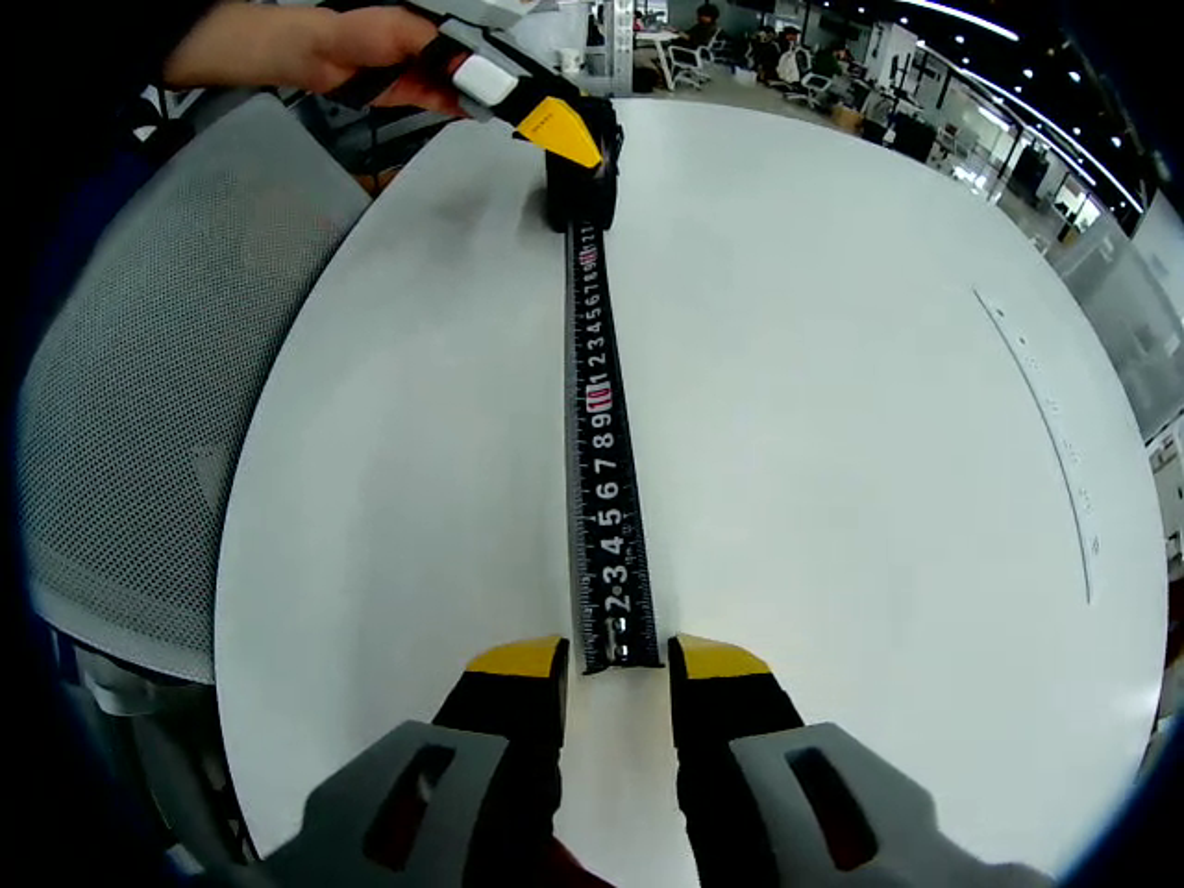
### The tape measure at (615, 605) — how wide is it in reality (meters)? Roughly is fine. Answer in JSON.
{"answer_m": 0.02}

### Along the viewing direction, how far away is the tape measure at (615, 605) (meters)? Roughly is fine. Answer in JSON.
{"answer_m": 0.12}

